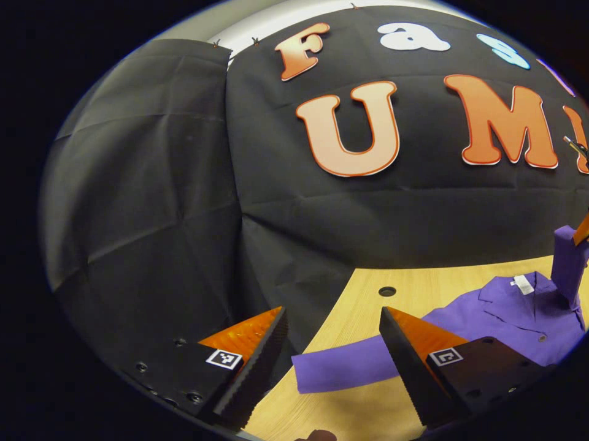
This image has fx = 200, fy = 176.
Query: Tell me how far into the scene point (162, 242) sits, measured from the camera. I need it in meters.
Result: 0.539 m
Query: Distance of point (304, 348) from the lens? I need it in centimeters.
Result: 80.8 cm
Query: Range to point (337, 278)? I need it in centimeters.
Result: 77.0 cm
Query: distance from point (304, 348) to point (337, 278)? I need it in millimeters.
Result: 494 mm
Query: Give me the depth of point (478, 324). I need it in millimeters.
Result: 230 mm
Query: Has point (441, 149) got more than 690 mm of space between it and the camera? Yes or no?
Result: no
